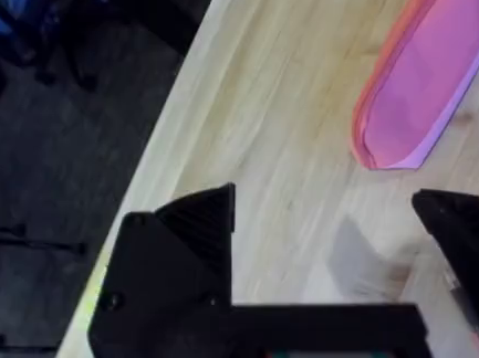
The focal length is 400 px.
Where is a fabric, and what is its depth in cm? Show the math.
Location: (444, 30)
Opposite edges: (386, 41), (467, 86)
Span in the image = sqrt((467 - 386)**2 + (86 - 41)**2) = 93 px
Physical span ~ 9.3 cm
Depth = focal length * physical span / span in the image = 400 * 9.3 / 93 = 40.0 cm
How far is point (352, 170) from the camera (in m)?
0.451
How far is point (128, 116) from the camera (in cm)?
198.0
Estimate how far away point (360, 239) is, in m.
0.430
